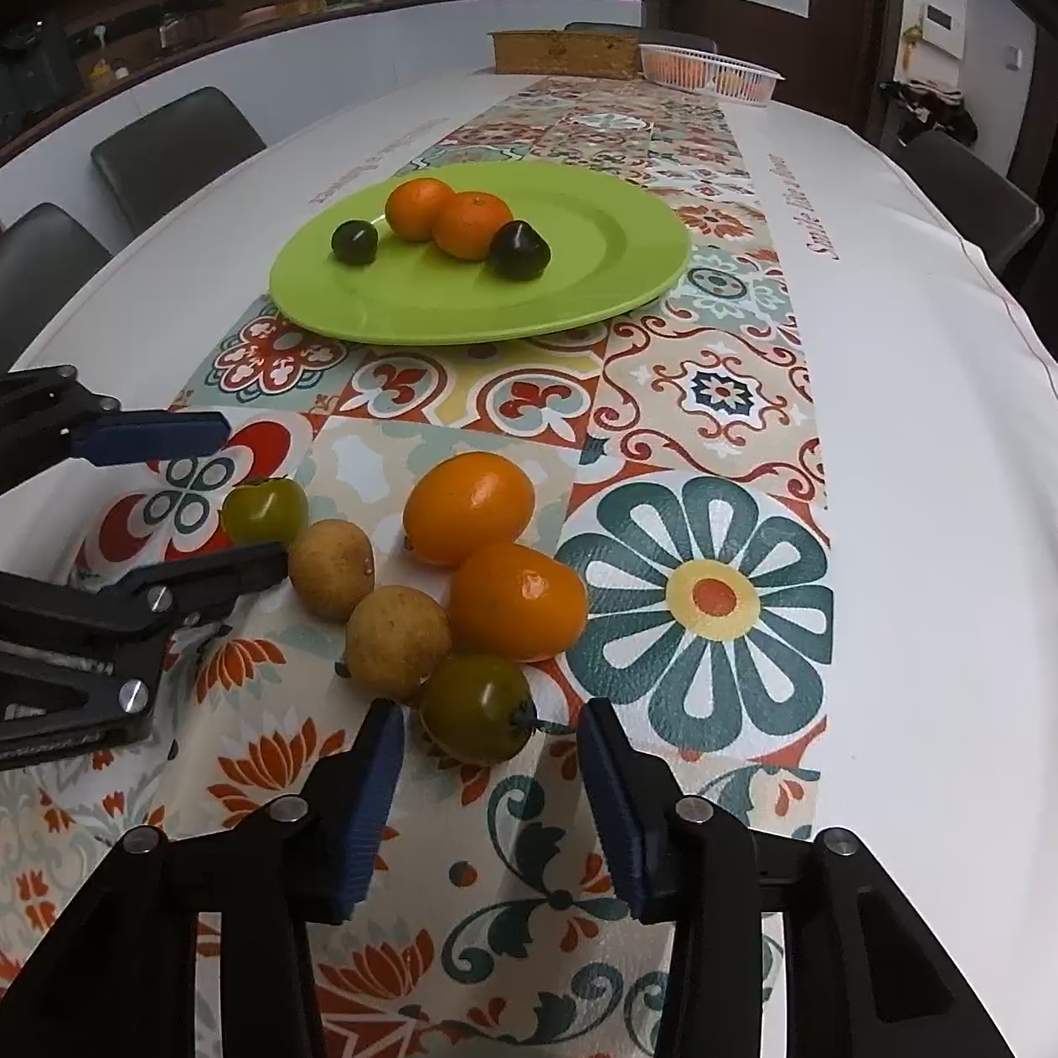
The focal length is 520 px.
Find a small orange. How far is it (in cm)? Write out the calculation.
Position in the image: (517, 605)
Edge pixels: (450, 588), (585, 618)
Size in pixels = sqrt((585 - 450)^2 + (618 - 588)^2) = 138 px
Real size ≈ 3.4 cm
Depth = focal length * real size / size in pixels = 520 * 3.4 / 138 = 12.8 cm
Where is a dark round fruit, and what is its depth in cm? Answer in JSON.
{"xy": [517, 254], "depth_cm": 20.0}
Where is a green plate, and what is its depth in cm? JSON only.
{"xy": [619, 246], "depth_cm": 21.9}
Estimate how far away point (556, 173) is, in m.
0.26
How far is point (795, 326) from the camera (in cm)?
20.2
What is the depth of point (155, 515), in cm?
17.9
